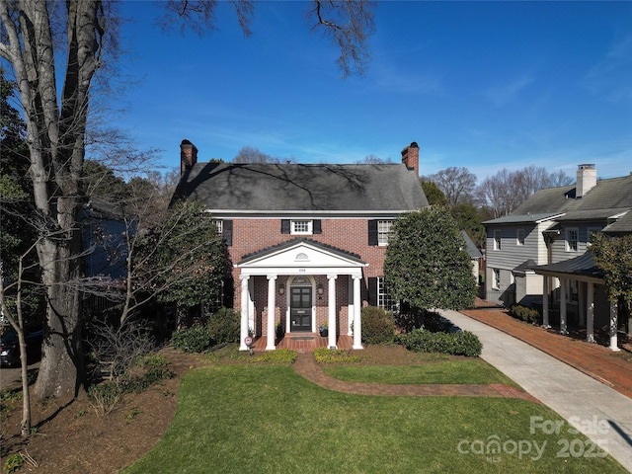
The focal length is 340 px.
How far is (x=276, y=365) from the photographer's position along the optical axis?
42.3 ft

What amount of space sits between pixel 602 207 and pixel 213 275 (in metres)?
21.5

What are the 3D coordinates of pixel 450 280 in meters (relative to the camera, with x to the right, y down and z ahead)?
(5.62, 1.83, 14.38)

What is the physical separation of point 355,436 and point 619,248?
13042 mm

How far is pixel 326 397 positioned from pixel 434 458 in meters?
3.62

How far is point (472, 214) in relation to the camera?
150ft

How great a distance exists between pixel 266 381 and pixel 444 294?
7932mm

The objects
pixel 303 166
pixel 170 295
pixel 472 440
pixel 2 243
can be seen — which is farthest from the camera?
pixel 303 166

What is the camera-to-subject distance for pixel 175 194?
18.2 m

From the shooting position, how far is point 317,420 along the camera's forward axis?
8930 millimetres

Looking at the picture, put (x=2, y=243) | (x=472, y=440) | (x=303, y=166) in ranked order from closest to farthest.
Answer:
(x=472, y=440), (x=2, y=243), (x=303, y=166)

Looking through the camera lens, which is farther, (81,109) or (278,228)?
(278,228)

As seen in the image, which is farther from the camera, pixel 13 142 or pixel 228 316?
pixel 228 316

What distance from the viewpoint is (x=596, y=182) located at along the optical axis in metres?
22.3

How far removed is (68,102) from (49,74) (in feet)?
2.54

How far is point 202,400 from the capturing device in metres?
9.99

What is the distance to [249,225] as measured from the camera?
55.9 ft

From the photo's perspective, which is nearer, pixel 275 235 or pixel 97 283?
pixel 97 283

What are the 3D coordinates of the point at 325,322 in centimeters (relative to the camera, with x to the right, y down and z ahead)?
(46, 415, 1672)

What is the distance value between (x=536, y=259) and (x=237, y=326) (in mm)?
18887

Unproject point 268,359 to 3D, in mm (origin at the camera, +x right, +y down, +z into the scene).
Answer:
(-1871, 4803, 13461)

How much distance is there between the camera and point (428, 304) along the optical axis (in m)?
14.4

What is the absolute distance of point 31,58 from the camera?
31.1ft
